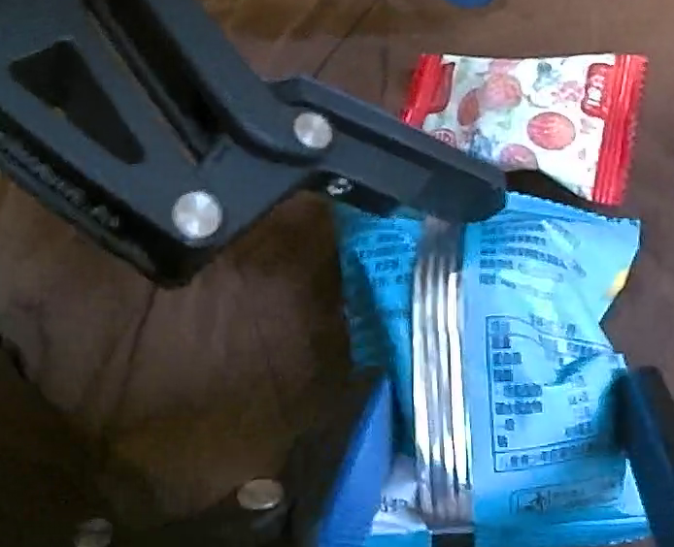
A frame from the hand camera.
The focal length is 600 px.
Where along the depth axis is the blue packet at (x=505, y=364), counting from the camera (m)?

0.102 m

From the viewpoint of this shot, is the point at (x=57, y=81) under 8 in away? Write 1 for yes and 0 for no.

1

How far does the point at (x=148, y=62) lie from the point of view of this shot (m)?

0.091 m

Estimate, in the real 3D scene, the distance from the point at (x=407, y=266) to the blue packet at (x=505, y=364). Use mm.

29 mm

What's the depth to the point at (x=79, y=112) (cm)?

8.4 cm

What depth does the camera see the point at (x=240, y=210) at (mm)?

88 mm

